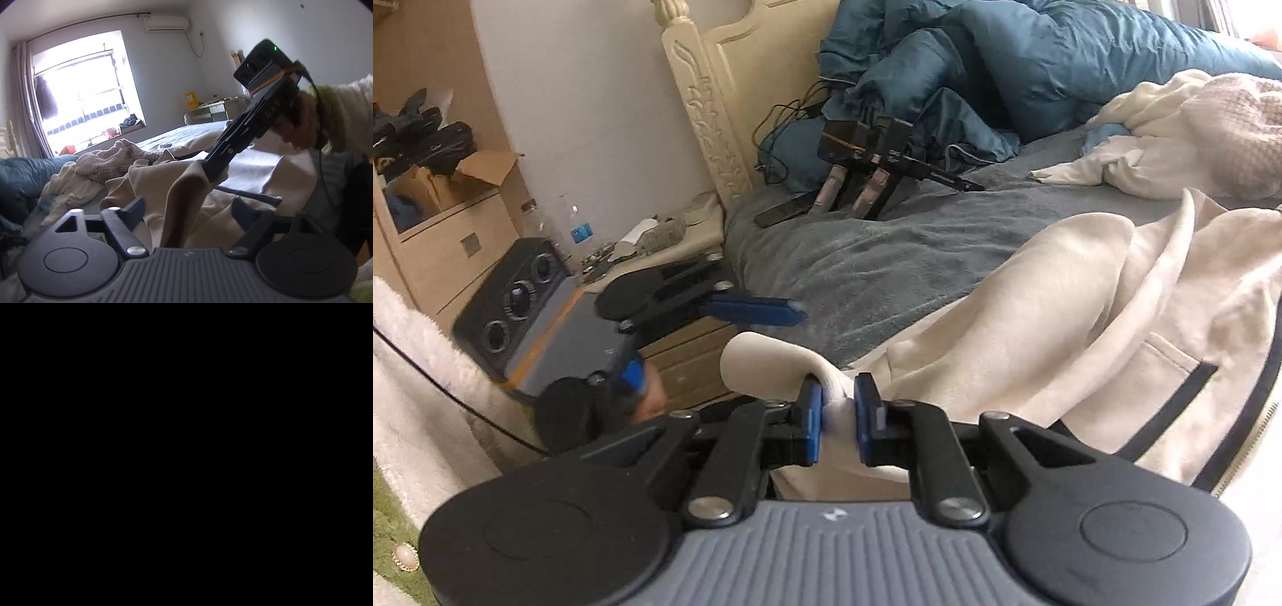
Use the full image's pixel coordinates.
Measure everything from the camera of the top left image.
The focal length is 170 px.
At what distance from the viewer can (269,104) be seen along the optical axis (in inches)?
6.02

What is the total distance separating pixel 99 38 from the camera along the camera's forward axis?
199.9 cm

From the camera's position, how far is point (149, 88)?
2.38 meters

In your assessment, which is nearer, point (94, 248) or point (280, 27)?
point (94, 248)

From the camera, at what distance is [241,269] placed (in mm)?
50

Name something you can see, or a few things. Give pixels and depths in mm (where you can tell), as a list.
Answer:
- yellow container (191, 100): 2504 mm
- fluffy white sleeve (344, 110)

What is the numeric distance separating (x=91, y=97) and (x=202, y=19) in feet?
7.52

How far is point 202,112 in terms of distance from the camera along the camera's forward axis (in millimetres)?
2429

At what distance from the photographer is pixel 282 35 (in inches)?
53.79

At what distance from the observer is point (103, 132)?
2.59 meters

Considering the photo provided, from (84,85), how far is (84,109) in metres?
0.42

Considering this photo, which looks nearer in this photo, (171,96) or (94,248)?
(94,248)

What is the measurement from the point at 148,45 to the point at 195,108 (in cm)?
130.8

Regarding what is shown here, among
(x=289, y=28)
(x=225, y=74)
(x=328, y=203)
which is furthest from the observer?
(x=225, y=74)

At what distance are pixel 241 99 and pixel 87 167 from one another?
6.775ft

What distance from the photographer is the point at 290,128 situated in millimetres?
191

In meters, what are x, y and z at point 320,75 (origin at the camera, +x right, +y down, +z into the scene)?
(1.371, -0.869, 1.234)

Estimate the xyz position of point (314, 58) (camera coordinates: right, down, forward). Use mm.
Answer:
(1313, -1043, 1201)
